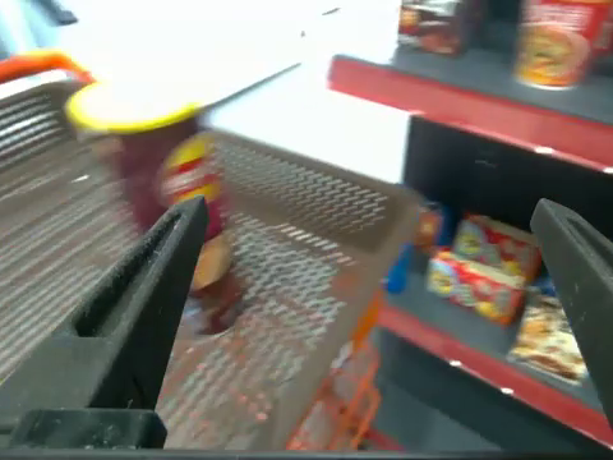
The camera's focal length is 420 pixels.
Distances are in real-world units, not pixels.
<question>Straight-line distance, pixel [162, 330] to pixel [207, 327]? Tell me briefly.</question>
<answer>It comes to 0.276 meters.</answer>
<question>Depth estimate for pixel [579, 148], please. Tell me briefly.</question>
<answer>It's about 0.401 meters away.</answer>
<question>What's the range from the camera to pixel [162, 330]? Tell me briefly.</question>
<answer>Its depth is about 0.097 meters.</answer>
<question>Depth reading at pixel [212, 432]? Tell me briefly.</question>
<answer>Roughly 0.323 meters from the viewpoint.</answer>
<question>Pixel [88, 418] closer than pixel [63, 254]? Answer yes or no.</question>
<answer>yes</answer>
<question>Distance from pixel [63, 254] to pixel [212, 432]? Tell me briefly.</question>
<answer>I get 0.266 meters.</answer>
<question>Taking depth into account, what's the distance between pixel [579, 148] and pixel [84, 32]? Tell me briefly.</question>
<answer>My estimate is 1.535 meters.</answer>
<question>What's the depth to pixel [207, 327]? Tell me briefly.</question>
<answer>0.362 meters or so.</answer>
